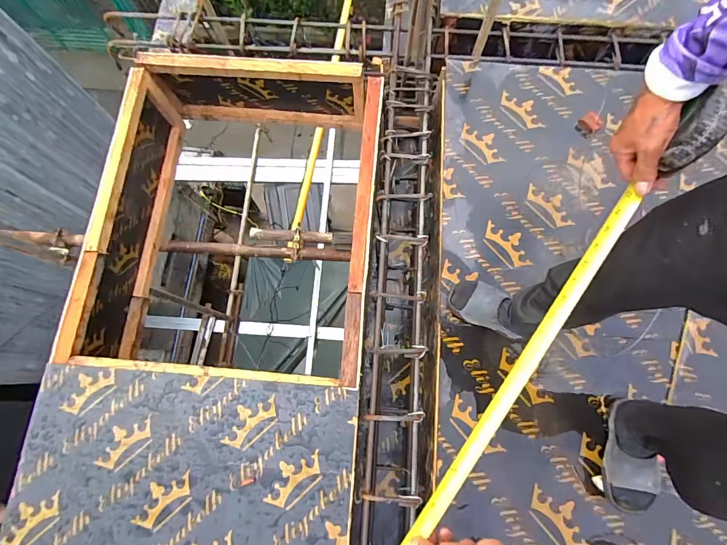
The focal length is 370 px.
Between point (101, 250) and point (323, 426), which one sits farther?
point (101, 250)

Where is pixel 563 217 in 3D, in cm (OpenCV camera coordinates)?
(58.9, -16.2, 109.6)

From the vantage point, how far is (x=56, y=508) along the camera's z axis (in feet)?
3.114

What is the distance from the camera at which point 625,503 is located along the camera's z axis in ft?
2.815

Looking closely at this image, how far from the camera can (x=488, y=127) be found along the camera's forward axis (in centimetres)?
116.9

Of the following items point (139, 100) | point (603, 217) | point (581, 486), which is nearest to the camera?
point (581, 486)

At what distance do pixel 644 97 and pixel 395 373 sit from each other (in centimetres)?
102.0

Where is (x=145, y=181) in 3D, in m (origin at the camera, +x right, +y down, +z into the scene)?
(-0.835, -0.348, 1.428)

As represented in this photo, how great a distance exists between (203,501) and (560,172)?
134.5cm

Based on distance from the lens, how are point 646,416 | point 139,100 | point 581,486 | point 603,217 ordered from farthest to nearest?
point 139,100
point 603,217
point 581,486
point 646,416

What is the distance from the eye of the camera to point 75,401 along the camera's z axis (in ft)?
3.307

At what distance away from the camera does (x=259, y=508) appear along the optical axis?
92.5cm

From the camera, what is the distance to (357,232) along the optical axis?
1.092 m

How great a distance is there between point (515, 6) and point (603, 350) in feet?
3.832

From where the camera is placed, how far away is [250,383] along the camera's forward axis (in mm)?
1006

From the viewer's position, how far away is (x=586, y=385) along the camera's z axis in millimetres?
984

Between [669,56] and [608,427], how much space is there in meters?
0.889

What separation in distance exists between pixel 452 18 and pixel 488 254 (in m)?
0.882

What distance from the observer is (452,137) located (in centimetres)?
116.4

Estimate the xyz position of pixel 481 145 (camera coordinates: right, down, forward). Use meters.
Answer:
(0.368, -0.396, 1.159)

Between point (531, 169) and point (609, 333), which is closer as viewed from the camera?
point (609, 333)

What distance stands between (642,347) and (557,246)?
342 mm

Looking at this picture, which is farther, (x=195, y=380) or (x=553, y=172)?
(x=553, y=172)
